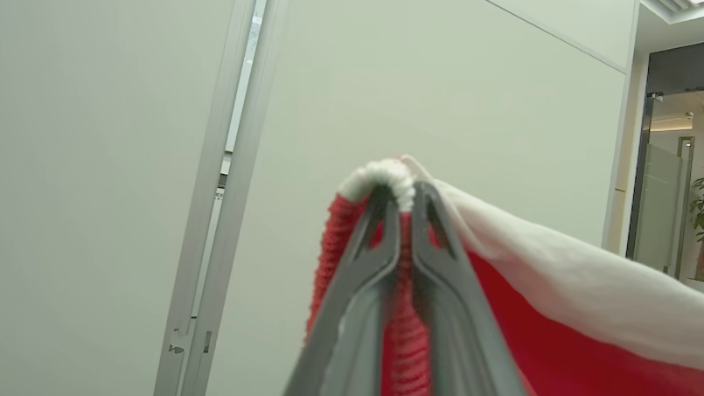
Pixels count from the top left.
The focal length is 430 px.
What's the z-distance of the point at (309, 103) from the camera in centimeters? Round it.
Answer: 76
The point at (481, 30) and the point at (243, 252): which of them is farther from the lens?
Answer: point at (481, 30)
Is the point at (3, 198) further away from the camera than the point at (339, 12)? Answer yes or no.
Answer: No.
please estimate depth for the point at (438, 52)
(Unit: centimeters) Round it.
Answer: 87
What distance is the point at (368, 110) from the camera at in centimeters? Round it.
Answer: 81
